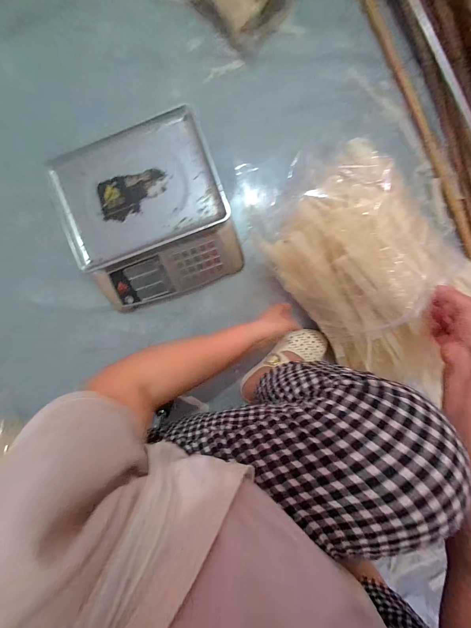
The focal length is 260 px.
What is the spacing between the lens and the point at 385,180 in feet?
1.27

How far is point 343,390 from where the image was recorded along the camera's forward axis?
25.4 cm

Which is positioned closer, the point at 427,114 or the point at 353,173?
the point at 353,173

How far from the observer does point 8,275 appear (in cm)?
70.2

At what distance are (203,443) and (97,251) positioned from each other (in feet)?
1.49

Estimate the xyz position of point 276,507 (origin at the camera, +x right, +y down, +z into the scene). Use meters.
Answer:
(0.035, 0.166, 0.221)

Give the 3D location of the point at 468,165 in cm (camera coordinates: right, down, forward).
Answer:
(53.0, -33.7, 58.4)

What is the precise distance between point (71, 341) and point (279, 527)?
2.434ft

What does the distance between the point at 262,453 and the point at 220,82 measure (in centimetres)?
77.2

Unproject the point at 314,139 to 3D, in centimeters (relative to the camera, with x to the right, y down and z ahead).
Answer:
(18.9, -41.9, 61.6)

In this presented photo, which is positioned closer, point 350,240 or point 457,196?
point 350,240

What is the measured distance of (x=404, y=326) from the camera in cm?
42.0

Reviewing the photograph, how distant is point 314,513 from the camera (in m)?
0.22

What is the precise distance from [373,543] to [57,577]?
0.743 feet

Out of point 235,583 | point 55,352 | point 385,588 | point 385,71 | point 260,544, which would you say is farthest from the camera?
point 55,352

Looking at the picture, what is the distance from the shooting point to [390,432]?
0.699 ft

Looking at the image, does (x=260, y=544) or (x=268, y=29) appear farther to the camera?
(x=268, y=29)

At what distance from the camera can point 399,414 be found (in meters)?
0.22

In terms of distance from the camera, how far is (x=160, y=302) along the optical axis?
64.9 centimetres

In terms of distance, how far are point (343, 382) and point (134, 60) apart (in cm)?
81.8

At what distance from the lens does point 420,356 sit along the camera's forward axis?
43.1 cm

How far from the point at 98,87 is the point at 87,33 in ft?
0.41

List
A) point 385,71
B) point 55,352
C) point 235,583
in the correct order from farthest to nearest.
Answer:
point 55,352 → point 385,71 → point 235,583
